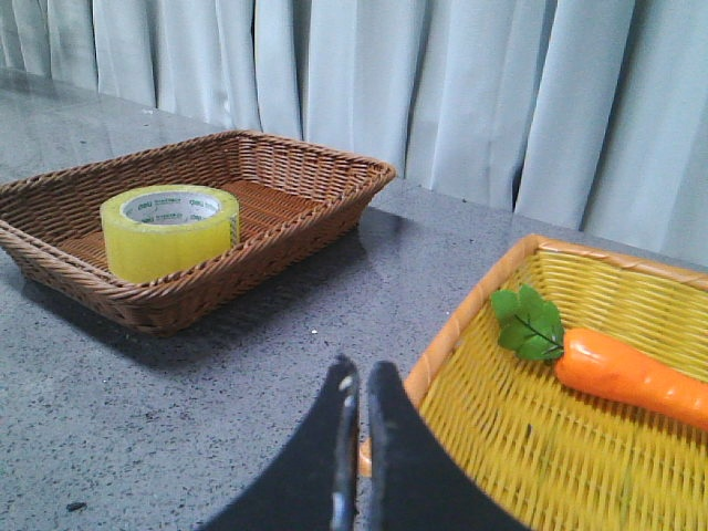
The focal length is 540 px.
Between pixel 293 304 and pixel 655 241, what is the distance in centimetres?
39.9

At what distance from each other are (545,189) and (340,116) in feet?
0.987

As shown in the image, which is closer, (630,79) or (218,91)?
(630,79)

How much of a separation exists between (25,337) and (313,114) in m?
0.507

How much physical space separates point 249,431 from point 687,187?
481 mm

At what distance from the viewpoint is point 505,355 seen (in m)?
0.364

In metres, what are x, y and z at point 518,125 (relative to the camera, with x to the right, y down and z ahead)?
(0.179, -0.143, 0.607)

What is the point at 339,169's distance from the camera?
60.4 centimetres

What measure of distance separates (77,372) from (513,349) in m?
0.289

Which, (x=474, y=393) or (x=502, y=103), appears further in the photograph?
(x=502, y=103)

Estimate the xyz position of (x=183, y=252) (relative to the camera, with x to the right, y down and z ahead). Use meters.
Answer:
(-0.135, -0.001, 0.418)

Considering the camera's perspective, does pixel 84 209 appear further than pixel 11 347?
Yes

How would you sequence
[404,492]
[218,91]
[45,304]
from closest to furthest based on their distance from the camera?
[404,492] < [45,304] < [218,91]

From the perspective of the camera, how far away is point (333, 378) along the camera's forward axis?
10.3cm

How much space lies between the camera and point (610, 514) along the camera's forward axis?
27.8cm

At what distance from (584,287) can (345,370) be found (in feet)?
1.179

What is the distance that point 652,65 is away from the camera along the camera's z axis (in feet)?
1.771

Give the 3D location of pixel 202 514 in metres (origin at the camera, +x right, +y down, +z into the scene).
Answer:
(-0.078, 0.130, 0.273)

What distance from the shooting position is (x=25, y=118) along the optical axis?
0.886m

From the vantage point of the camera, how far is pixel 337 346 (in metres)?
0.402

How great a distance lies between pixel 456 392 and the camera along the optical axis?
0.300m

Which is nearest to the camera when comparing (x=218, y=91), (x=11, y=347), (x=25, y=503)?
(x=25, y=503)

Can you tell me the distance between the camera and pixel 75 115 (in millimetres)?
923
